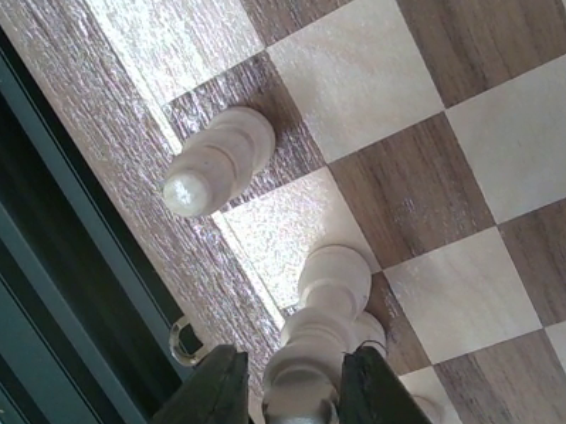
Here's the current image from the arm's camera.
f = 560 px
I'd like the distance from the camera to the surface at (392, 104). [m] Format: JSON
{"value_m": 0.124}
For this image, determine the depth of the surface at (389, 155). [m] Format: JSON
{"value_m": 0.129}
Camera distance of the surface at (483, 29), in m? Format: JSON
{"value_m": 0.115}
I need to know if the surface at (366, 367) is closer than 0.046m to the camera. Format: JSON
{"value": false}
